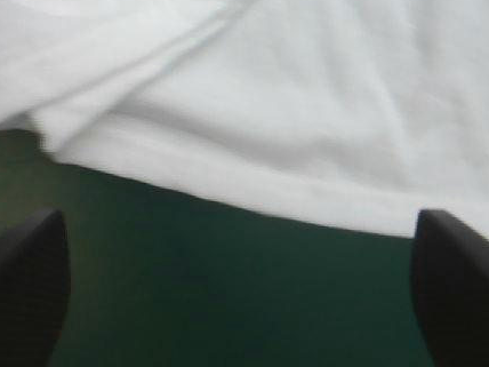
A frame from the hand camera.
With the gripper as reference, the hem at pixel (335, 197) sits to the right.
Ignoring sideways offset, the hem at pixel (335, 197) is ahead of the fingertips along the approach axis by 11.0 centimetres.
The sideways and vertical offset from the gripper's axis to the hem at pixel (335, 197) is 4.0 centimetres to the right and 5.2 centimetres down.
